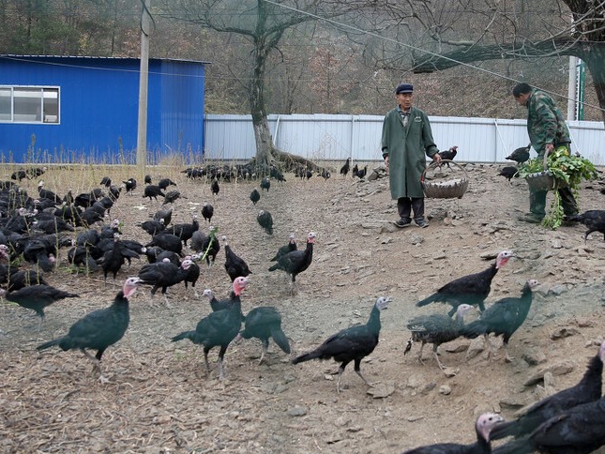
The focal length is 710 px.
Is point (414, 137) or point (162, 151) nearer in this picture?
point (414, 137)

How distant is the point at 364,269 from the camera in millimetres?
6427

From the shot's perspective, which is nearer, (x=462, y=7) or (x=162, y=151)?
(x=462, y=7)

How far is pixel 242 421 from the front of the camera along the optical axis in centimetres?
376

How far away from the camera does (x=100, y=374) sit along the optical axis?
4.37m

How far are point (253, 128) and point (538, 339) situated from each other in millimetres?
13269

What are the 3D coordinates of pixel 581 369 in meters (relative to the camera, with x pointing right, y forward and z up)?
(1.46, 3.59, -0.75)

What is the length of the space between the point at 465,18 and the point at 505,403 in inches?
127

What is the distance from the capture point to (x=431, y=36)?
534 cm

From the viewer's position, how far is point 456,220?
23.2ft

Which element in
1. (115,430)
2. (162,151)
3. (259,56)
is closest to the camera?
(115,430)

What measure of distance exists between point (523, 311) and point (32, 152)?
13108mm

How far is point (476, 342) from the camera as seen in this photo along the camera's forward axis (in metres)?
4.43

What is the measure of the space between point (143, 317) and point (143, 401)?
177 cm

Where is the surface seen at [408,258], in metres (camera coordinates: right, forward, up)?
(0.95, 6.27, -0.28)

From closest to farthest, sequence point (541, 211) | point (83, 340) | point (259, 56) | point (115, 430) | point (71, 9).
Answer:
point (115, 430)
point (83, 340)
point (541, 211)
point (71, 9)
point (259, 56)

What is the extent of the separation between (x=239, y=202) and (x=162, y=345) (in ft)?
20.1

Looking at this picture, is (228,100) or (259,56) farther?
(228,100)

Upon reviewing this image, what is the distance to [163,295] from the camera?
6.30m

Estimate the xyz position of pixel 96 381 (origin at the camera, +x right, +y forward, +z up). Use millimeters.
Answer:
(-1162, 4316, -881)

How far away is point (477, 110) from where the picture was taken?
571 inches

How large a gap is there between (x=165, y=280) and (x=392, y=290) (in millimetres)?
1774

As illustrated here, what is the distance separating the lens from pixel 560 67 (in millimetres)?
7098
